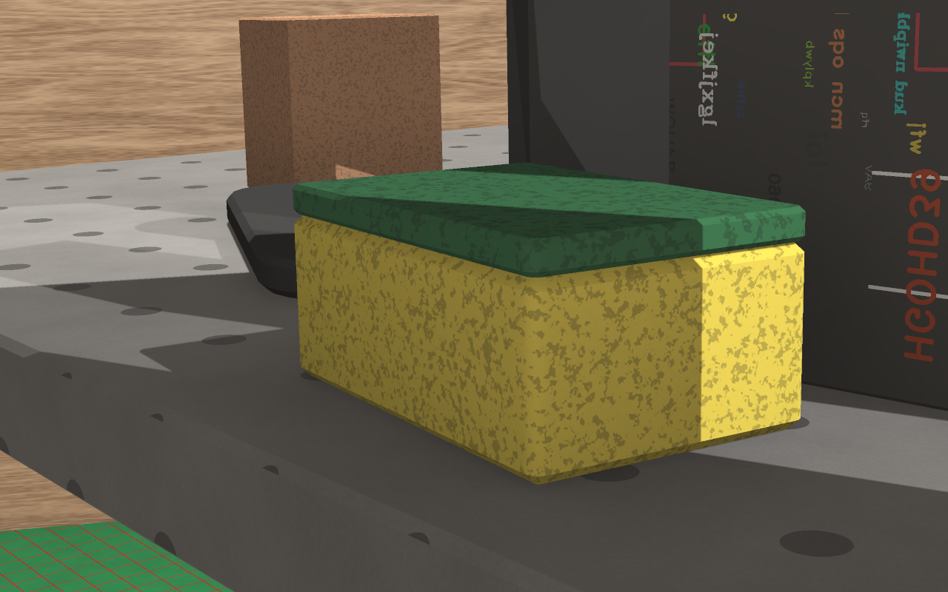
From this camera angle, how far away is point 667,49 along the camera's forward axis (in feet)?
1.426

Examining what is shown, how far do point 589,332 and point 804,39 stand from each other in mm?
82

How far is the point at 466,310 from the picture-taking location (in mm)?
240

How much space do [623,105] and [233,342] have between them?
0.157m

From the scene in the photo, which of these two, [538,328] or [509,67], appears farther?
[509,67]

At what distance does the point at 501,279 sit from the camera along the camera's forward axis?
0.231 metres

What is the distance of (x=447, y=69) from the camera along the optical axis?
2823mm

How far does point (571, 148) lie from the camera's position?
1.423ft

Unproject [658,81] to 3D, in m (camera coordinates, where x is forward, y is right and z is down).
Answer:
(0.436, 0.054, -0.063)

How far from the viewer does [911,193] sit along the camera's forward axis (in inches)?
10.40

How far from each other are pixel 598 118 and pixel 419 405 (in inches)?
7.68

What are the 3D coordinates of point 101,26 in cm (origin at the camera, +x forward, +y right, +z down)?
(268.5, -67.5, -48.9)

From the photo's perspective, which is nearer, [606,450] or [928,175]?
[606,450]

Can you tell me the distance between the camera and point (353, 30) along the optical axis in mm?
566

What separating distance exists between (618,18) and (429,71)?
0.554ft

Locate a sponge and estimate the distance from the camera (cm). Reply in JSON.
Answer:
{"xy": [554, 311], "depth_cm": 22.6}

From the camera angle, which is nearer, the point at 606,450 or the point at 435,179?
the point at 606,450

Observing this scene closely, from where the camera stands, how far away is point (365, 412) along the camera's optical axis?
0.274 m
